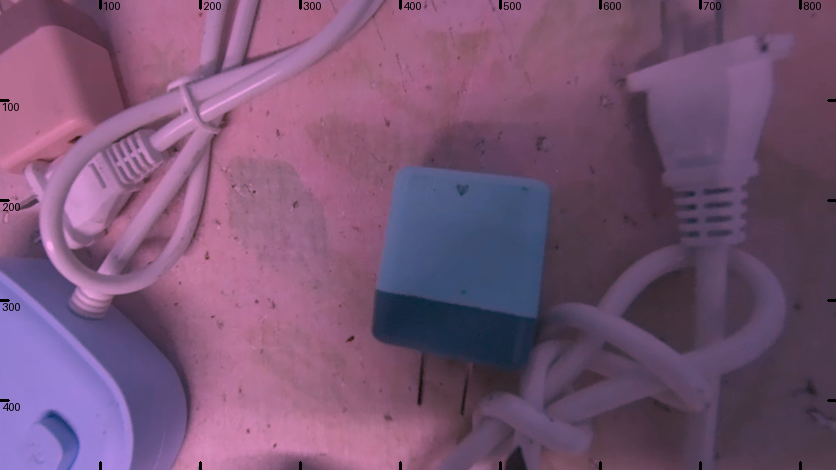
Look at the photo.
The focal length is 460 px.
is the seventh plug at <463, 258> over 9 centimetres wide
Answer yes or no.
no
